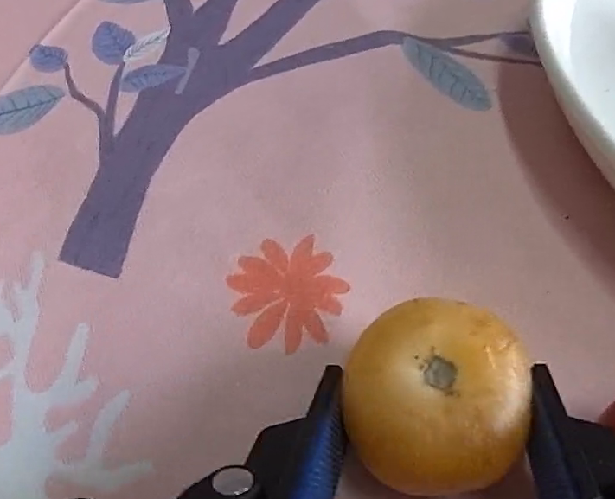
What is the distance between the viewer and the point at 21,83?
0.200 m

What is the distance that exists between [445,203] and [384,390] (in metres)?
0.075

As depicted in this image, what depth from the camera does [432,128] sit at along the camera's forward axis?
0.575ft

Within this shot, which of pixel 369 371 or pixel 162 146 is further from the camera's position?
pixel 162 146

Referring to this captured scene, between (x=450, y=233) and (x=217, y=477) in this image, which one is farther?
(x=450, y=233)

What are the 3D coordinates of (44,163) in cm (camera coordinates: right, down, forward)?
(-9.6, -3.0, 17.3)

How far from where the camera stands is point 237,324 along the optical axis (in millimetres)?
139

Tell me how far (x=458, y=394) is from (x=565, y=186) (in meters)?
0.099

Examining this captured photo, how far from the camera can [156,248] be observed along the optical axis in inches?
6.01

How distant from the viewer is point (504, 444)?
3.69 inches

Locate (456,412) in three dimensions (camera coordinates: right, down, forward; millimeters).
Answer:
(27, 31, 95)

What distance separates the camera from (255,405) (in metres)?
0.126

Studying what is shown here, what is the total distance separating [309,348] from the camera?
13.3 centimetres

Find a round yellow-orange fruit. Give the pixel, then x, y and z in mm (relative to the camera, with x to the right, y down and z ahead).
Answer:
(438, 418), at (24, 32, 95)

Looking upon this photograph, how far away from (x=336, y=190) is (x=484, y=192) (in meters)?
0.046

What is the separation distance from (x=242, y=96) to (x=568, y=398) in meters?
0.147

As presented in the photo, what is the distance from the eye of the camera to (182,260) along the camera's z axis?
15.0 cm

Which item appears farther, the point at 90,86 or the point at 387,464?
the point at 90,86
